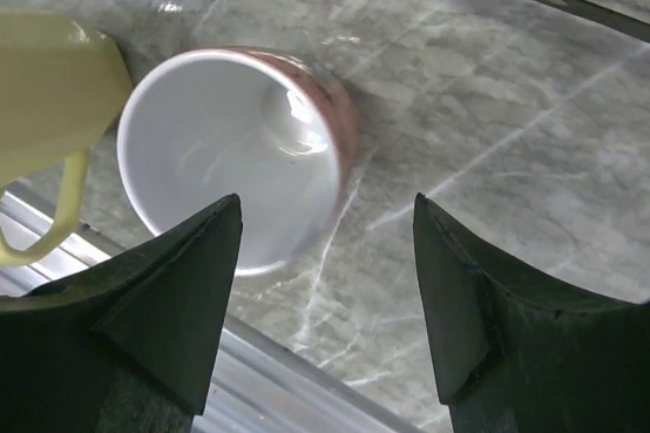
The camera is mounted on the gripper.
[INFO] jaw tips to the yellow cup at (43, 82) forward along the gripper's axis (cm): 6.5
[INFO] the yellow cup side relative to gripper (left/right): left
